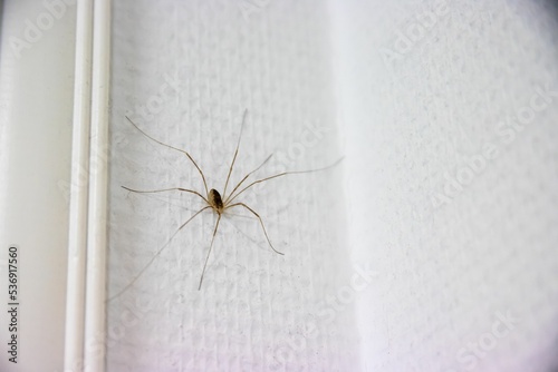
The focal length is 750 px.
What is the depth value of point <286, 203>? I need it in inches.
Answer: 8.8
Depth to the daddy longlegs spider near <214, 198>, please. I need it in inches.
Answer: 8.2
need distance point <286, 203> to point <230, 250>
I need it in inches.
Answer: 1.0
In this picture, how far from the camera is point <424, 274>? I need it in inches.
Answer: 8.0
Find the distance between the daddy longlegs spider near <214, 198> and point <424, 274>. I need it in inches.
Answer: 2.4
From where this photo was taken, how far away is point <230, 250>? I need it in inches.
Answer: 8.2
Estimate how far from the lens point <519, 217> is. I need it in inches.
Answer: 7.5
